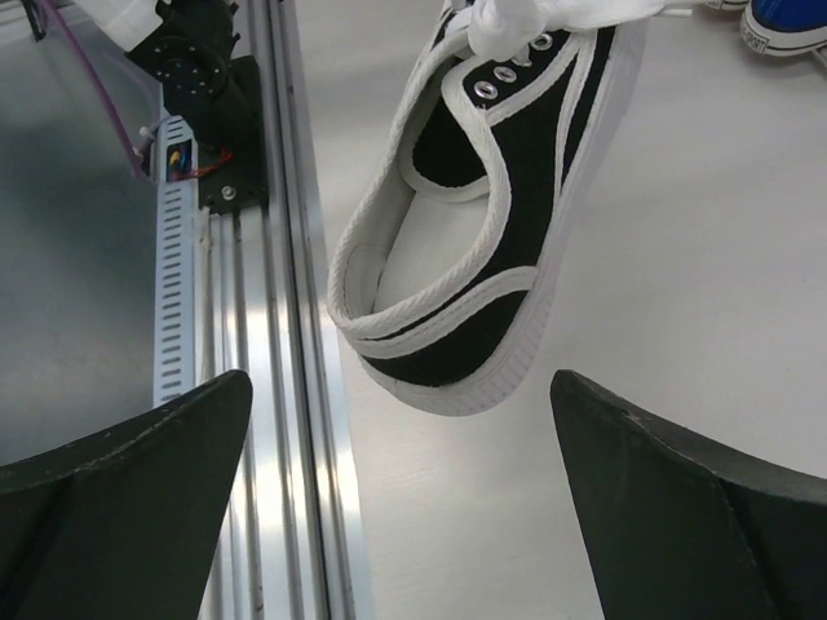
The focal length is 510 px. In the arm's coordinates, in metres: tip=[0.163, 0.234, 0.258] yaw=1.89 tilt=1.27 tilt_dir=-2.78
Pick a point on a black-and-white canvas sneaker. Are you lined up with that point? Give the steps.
Black-and-white canvas sneaker: pixel (486, 141)
Spot straight below the gripper: (451, 469)
Error right in the picture ≈ 0.029 m
Error up in the picture ≈ 0.080 m
Picture right, in the arm's axes = (cos(yaw), sin(yaw)) = (cos(1.89), sin(1.89)) = (-0.314, 0.949)
Picture up, in the arm's axes = (-sin(yaw), cos(yaw)) = (-0.949, -0.314)
Move = error right × picture right + error up × picture up = 0.029 × (-0.314, 0.949) + 0.080 × (-0.949, -0.314) = (-0.085, 0.002) m
New position = tip + move = (0.163, 0.234) + (-0.085, 0.002) = (0.078, 0.236) m
Length of the move = √((-0.085)² + 0.002²) = 0.085 m
Lined up (within 0.02 m)? 0.085 ≥ 0.02, so no
